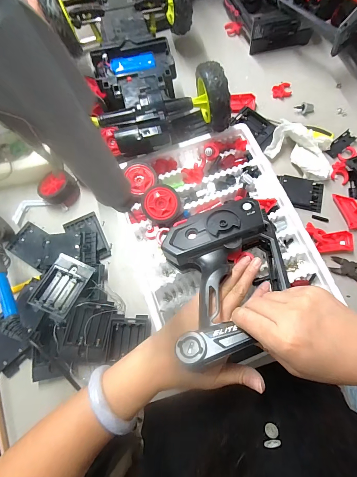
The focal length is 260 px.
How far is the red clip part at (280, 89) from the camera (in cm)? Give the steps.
Endpoints: (271, 91), (291, 91)
Real size: about 4.0 cm
Apparent size = 291 - 271 = 20 px
Depth = focal length * real size / apparent size = 260 * 4.0 / 20 = 52.0 cm
